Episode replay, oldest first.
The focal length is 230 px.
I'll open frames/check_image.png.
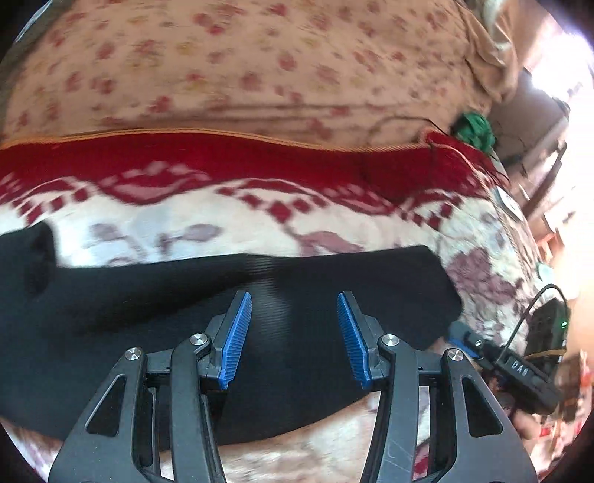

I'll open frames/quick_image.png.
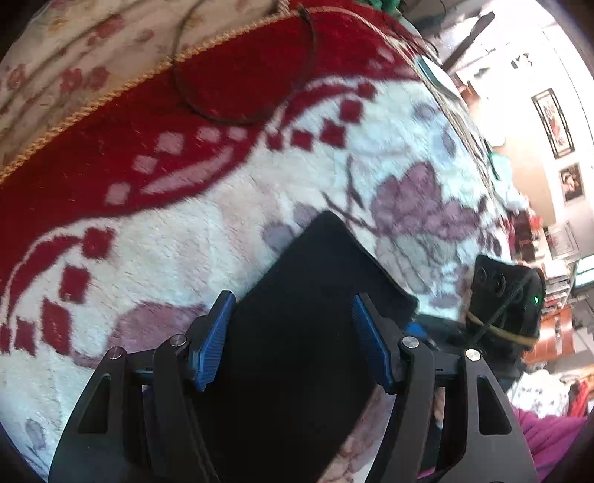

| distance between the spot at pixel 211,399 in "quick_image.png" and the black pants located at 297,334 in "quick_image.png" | 6.1 cm. |
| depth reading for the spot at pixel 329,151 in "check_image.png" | 34.5 cm. |
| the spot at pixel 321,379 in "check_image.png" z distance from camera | 12.8 cm. |
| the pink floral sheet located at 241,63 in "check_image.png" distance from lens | 22.5 cm. |
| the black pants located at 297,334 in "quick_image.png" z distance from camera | 12.2 cm. |
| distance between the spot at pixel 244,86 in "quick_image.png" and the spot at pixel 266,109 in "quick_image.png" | 3.3 cm. |
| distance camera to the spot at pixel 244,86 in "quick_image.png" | 17.7 cm. |
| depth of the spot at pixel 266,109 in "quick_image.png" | 19.0 cm. |
